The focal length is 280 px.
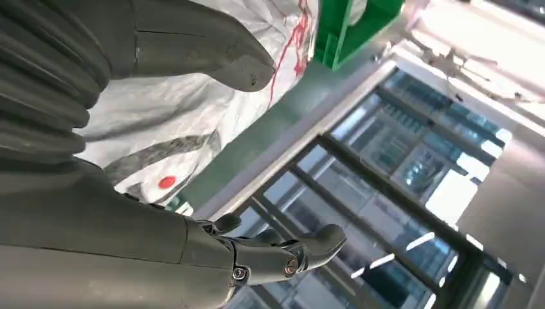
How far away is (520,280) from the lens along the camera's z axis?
275.9cm

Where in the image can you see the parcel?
(173, 102)

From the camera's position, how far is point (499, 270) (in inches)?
113.59

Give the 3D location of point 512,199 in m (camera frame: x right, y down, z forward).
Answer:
(2.683, 0.487, 3.086)

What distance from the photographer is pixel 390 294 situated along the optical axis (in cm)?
301.4

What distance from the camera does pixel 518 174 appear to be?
126.22 inches

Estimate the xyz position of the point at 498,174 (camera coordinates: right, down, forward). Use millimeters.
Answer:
(2647, 208, 3236)

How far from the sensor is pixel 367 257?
125.55 inches

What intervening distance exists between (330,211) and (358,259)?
2.032 feet

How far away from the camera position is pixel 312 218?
11.116ft

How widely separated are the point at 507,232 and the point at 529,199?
1.611ft

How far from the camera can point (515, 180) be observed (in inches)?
125.20

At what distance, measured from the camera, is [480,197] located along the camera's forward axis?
3.142 metres

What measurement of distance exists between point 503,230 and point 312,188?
2.093 meters

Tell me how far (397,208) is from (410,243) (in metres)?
0.424
